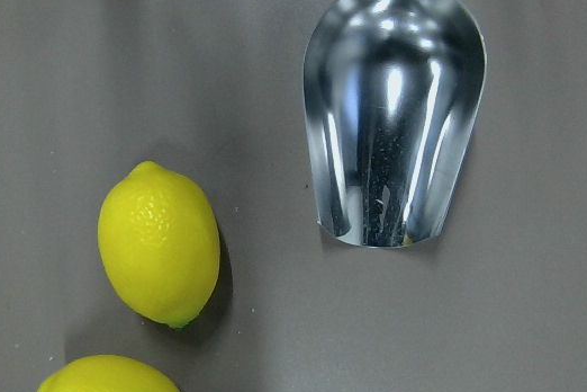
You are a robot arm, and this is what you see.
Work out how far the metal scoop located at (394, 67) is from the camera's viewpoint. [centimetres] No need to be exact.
roughly 28 centimetres

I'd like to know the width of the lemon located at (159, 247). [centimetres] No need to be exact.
roughly 7 centimetres

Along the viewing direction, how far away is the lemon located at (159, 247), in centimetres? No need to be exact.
roughly 27 centimetres

